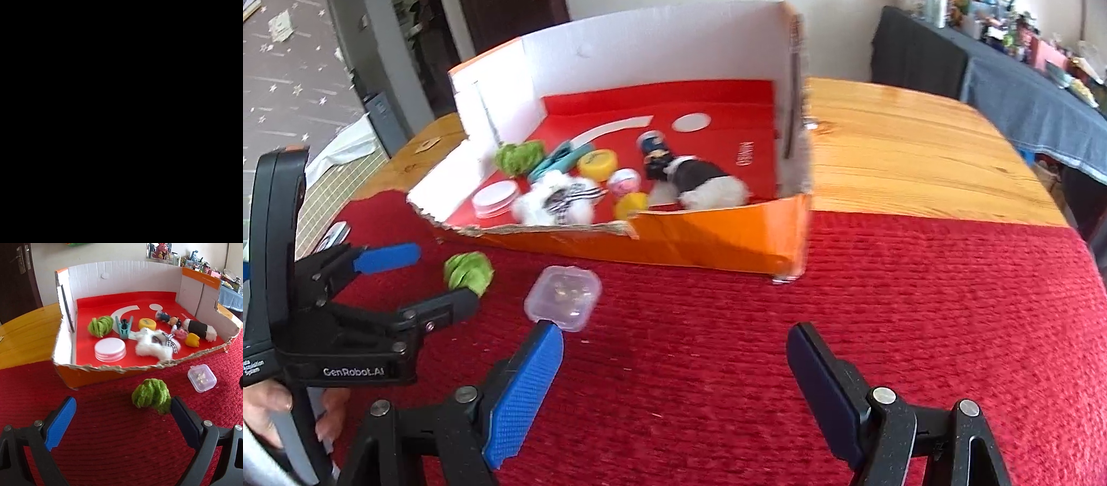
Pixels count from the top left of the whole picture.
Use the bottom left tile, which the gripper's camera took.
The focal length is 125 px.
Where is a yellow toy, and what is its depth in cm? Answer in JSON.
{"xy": [193, 340], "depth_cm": 14.6}
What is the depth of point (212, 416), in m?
0.097
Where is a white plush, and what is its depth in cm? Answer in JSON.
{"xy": [154, 345], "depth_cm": 13.4}
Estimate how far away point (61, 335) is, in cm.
11.7
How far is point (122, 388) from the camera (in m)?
0.123
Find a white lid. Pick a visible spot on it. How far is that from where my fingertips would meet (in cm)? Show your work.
Where the fingertips would meet: at (121, 395), depth: about 13.1 cm
White lid: at (110, 349), depth: about 13.4 cm
Forward = object depth - fingertip depth = 13.4 - 13.1 = 0.3 cm
Right of the fingertips: about -1.2 cm
Down from the fingertips: about -5.0 cm
Distance = sqrt(forward^2 + right^2 + down^2) = sqrt(0.3^2 + (-1.2)^2 + (-5.0)^2) = 5.2 cm
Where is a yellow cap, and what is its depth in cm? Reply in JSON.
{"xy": [147, 324], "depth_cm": 17.2}
